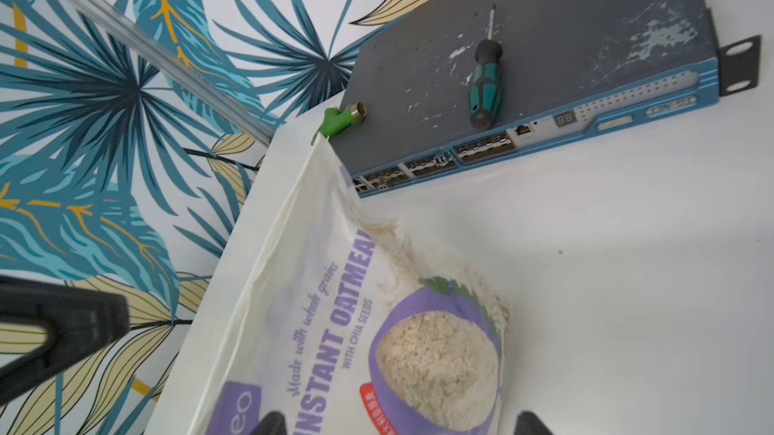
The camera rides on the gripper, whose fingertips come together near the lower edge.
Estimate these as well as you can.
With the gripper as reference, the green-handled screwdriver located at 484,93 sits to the right.
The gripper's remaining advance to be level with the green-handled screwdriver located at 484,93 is 0.270 m.
